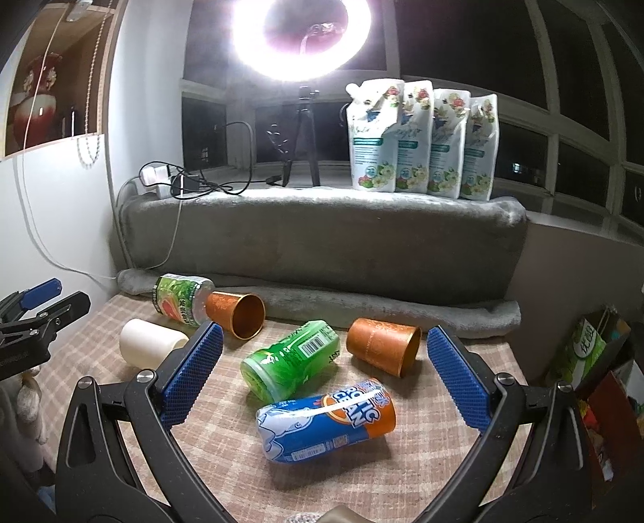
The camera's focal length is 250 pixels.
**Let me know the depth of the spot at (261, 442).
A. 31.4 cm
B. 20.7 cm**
B

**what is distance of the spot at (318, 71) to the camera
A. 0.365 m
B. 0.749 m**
A

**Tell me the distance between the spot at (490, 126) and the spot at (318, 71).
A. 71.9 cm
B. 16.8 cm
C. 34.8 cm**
C

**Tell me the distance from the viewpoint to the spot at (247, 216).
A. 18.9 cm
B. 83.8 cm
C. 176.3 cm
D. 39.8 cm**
D

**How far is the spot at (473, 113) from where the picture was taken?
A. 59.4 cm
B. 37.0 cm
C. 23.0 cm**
B

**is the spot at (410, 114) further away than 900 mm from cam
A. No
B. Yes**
A

